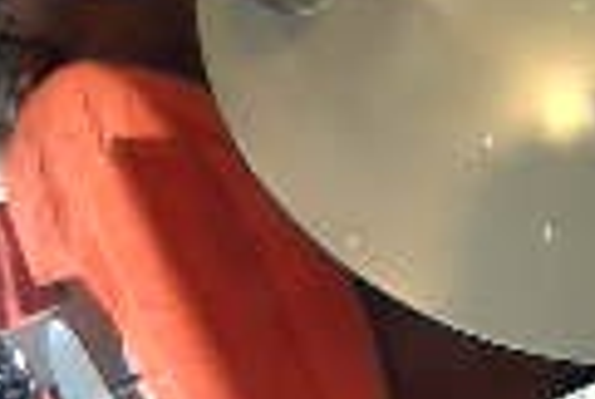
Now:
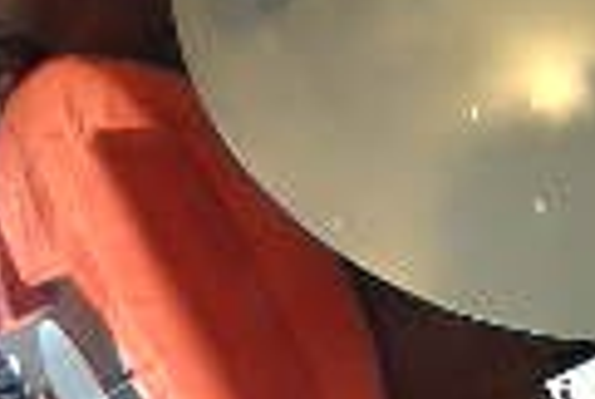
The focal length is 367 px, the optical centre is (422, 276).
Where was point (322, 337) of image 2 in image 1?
[329, 350]
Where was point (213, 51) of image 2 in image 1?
[237, 69]
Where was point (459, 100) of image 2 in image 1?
[474, 131]
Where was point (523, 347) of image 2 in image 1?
[529, 369]
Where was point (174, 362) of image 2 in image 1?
[181, 368]
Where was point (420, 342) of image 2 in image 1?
[426, 358]
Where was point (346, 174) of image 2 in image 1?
[362, 196]
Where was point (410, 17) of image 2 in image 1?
[428, 45]
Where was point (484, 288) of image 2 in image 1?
[492, 311]
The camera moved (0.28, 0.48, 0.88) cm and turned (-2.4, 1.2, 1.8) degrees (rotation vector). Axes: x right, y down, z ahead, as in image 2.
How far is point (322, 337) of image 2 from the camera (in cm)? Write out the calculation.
Match in image 1: (329, 350)
Lens distortion: small
Corrected for the turn = (329, 350) rotated by (2.4, -1.2, -1.8) degrees = (324, 337)
Shift in x = 324 - 322 = 2 px, too small to triangulate
Depth ≈ 92.7 cm
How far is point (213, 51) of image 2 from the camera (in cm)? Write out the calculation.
Match in image 1: (237, 69)
Lens distortion: too large to triangulate
Depth ≈ 31.3 cm
